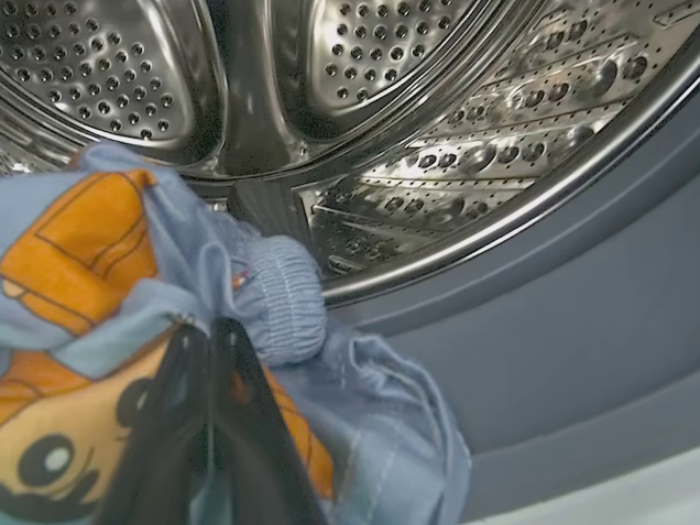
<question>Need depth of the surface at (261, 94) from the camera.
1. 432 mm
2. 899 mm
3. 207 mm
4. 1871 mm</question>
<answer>1. 432 mm</answer>
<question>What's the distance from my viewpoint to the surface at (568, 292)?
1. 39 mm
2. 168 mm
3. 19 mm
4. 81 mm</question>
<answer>2. 168 mm</answer>
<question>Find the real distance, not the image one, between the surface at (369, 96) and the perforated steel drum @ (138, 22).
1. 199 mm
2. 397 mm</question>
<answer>1. 199 mm</answer>
